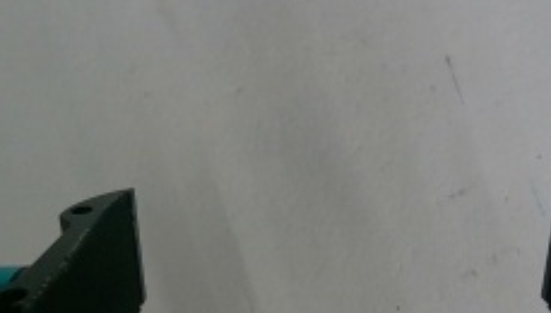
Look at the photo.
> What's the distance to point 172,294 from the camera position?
15.6 centimetres
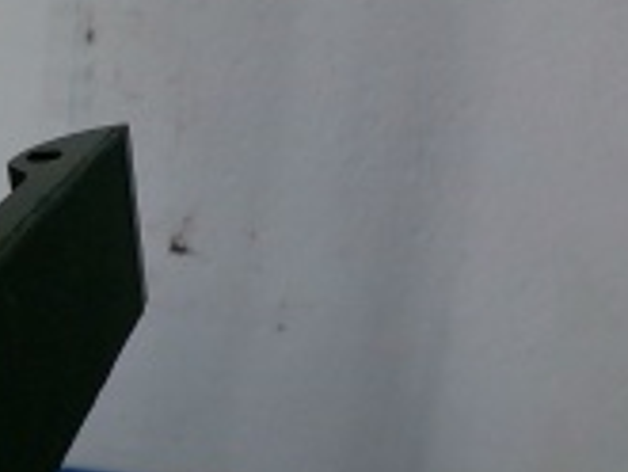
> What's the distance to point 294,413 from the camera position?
28.1 centimetres
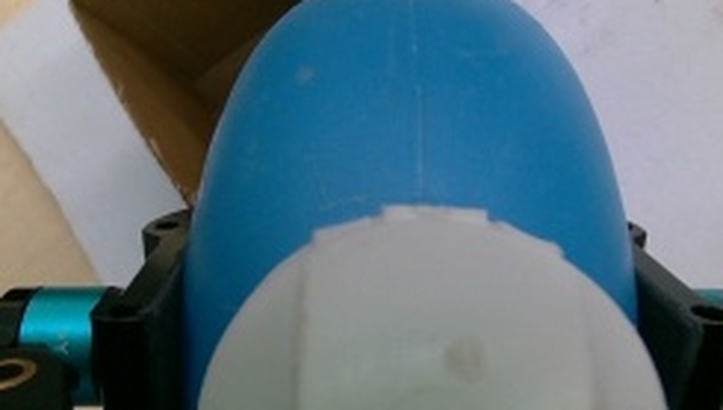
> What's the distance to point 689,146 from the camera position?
39.6 centimetres
